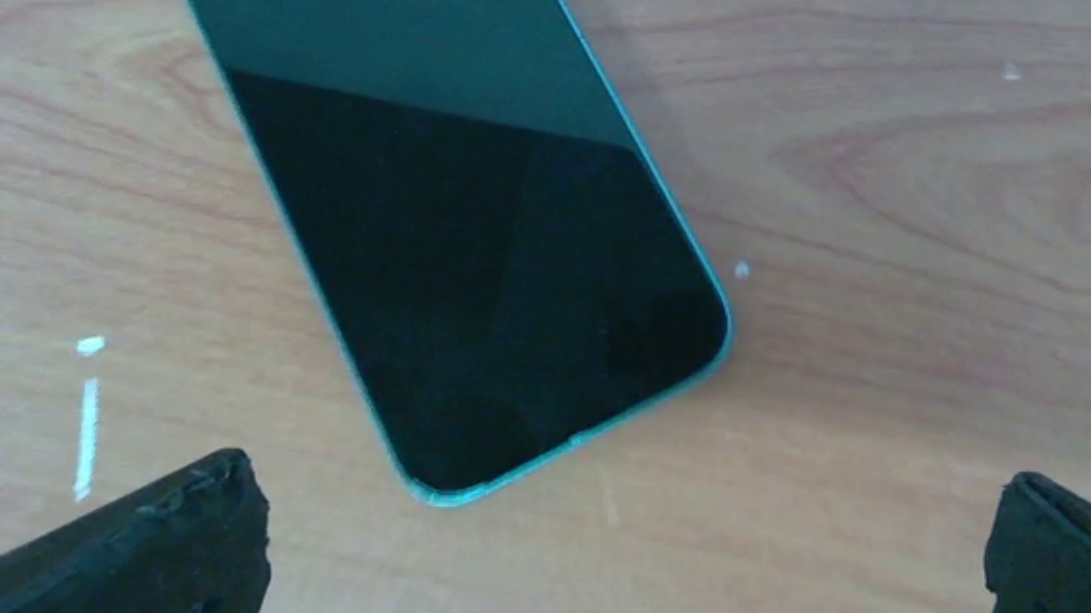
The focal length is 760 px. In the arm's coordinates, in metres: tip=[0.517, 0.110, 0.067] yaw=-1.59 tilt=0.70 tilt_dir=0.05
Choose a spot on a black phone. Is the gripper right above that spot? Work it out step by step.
Black phone: at (500, 252)
Spot straight below the gripper: (647, 458)
Offset right in the image ≈ -0.029 m
Offset up in the image ≈ 0.040 m
Image right, in the arm's axes = (cos(yaw), sin(yaw)) = (cos(-1.59), sin(-1.59)) = (-0.019, -1.000)
Image up, in the arm's axes = (-sin(yaw), cos(yaw)) = (1.000, -0.019)
Move = offset right · image right + offset up · image up = -0.029 · (-0.019, -1.000) + 0.040 · (1.000, -0.019) = (0.041, 0.028) m
Target = tip + move = (0.517, 0.110) + (0.041, 0.028) = (0.558, 0.138) m
Length of the move = √(0.041² + 0.028²) = 0.050 m
Lined up (within 0.02 m)? 0.050 ≥ 0.02, so no
